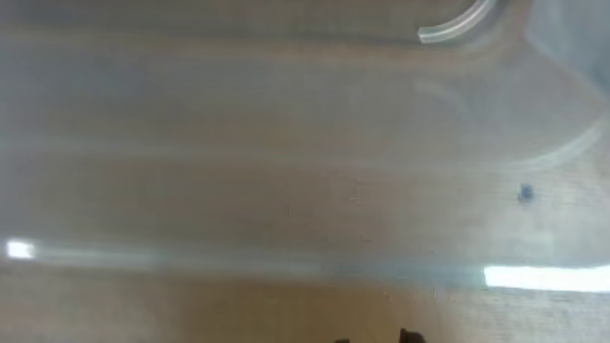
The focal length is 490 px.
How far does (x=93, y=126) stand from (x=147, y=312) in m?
0.09

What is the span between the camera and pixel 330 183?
0.19m

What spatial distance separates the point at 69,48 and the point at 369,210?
11.9 centimetres

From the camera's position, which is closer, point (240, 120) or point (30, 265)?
point (240, 120)

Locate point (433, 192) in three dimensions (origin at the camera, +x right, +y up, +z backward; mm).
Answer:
(50, -8, -183)

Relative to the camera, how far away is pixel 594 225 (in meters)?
0.18

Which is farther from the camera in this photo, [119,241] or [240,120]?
[119,241]

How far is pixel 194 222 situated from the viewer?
20.1 centimetres

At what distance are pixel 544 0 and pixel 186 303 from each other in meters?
0.19

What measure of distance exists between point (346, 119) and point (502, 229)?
3.09 inches

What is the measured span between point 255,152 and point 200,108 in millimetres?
25

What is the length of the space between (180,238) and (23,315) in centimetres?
9.4

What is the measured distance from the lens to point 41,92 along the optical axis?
0.18m

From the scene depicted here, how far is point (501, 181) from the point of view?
0.18 metres

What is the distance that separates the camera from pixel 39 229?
21.1 centimetres

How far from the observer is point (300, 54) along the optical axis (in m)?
0.16

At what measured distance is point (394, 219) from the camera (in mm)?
191

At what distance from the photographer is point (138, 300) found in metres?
0.23

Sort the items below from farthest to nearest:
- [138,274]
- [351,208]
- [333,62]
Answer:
[138,274]
[351,208]
[333,62]

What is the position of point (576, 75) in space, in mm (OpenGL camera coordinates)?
(91, 32, -156)

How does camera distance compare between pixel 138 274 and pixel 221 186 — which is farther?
pixel 138 274

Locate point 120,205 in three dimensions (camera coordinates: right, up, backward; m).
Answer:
(-0.072, -0.014, -0.201)

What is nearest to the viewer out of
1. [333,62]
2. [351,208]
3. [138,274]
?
[333,62]
